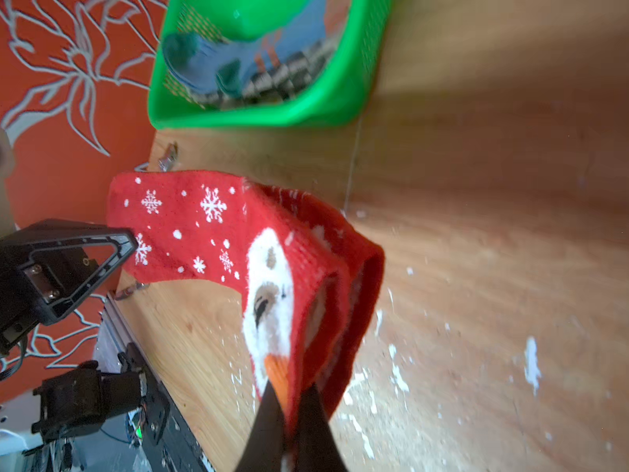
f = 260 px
**Question:** Distance of pixel (41, 96) from the lens? Reply in plain English.
**Answer:** Roughly 0.483 m.

**Question:** I'd like to know which is nearer the camera: pixel (166, 201) or pixel (407, 318). Reply in plain English.
**Answer:** Pixel (166, 201) is closer to the camera.

**Question:** the depth at pixel (135, 391)? Reply in plain English.
**Answer:** Maybe 0.447 m.

